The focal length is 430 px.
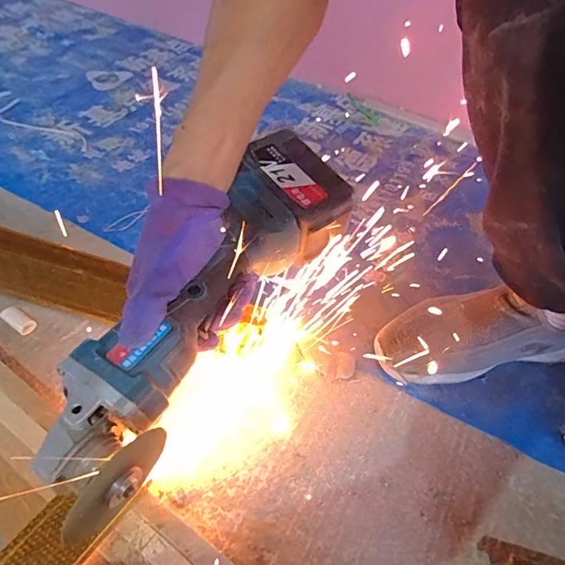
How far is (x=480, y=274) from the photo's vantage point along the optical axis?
595 mm

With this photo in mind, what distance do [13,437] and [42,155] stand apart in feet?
1.72

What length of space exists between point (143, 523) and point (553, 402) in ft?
1.45

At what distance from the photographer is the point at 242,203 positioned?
0.39m

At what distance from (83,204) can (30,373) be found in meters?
0.29

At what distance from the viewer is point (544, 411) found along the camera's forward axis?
45.5cm

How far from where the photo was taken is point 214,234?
0.37m

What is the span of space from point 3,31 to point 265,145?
1033 millimetres

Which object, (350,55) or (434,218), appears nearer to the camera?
(434,218)

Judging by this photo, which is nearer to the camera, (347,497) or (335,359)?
(347,497)

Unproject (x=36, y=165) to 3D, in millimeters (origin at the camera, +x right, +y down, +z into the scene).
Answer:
(-383, -178, 718)

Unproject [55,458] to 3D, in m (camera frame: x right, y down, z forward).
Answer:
(-0.143, 0.112, 0.269)

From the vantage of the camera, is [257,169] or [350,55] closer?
[257,169]

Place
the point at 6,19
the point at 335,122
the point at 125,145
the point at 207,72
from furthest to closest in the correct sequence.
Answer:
the point at 6,19, the point at 335,122, the point at 125,145, the point at 207,72

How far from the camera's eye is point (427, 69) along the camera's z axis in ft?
2.81

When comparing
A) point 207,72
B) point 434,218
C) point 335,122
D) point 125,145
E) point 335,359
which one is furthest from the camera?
point 335,122

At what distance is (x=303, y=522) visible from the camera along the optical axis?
35.9 cm

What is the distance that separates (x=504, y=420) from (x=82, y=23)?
1306mm

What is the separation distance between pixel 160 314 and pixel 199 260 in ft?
0.20

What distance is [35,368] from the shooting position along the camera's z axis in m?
0.46

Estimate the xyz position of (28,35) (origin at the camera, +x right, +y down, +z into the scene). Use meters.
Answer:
(-0.586, -0.563, 1.095)

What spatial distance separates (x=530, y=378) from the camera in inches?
19.06

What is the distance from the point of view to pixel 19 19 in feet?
3.85
